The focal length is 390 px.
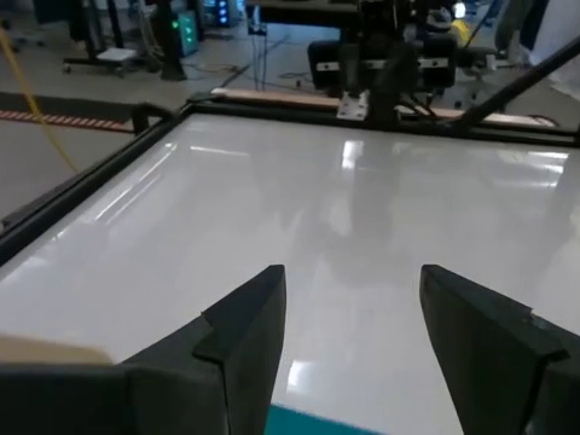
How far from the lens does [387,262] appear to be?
1.331 ft

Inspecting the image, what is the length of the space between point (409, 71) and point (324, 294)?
0.296 m

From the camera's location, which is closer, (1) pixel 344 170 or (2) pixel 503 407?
(2) pixel 503 407

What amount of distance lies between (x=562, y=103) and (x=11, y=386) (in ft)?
14.352

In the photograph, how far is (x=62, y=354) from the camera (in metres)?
0.226

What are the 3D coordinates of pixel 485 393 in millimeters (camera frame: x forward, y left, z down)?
(72, -37, 34)

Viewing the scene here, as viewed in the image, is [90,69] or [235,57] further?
[235,57]

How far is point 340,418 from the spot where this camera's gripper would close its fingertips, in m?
0.201

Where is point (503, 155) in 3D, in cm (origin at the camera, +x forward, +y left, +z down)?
(62.9, -35.7, -10.4)

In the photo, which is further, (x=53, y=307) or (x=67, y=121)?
(x=67, y=121)

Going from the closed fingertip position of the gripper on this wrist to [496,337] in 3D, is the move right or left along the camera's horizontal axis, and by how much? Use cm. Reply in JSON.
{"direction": "right", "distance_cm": 1.9}

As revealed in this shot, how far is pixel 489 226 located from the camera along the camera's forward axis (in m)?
0.459

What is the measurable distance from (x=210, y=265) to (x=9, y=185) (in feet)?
7.848

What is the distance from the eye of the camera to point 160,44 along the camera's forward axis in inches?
156.85

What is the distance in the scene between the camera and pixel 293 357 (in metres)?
0.312

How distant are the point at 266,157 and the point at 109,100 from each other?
3.343 metres

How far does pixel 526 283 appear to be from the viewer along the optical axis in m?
0.376

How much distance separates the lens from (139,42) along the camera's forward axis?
4.674m

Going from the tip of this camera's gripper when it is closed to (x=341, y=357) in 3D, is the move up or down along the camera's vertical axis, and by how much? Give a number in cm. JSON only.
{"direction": "down", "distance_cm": 9.2}

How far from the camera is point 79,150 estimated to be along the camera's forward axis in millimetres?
2664

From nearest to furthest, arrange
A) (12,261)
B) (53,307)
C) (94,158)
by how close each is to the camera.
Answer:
(53,307)
(12,261)
(94,158)

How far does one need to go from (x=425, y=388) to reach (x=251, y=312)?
0.261 meters

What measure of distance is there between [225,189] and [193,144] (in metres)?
0.161

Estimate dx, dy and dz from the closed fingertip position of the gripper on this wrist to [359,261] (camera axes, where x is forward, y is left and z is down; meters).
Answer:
(0.300, -0.055, 0.026)

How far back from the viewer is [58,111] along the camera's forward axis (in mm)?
3221

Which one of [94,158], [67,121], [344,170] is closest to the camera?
[344,170]

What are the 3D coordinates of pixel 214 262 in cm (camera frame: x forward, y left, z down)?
(40.9, 7.7, 4.7)
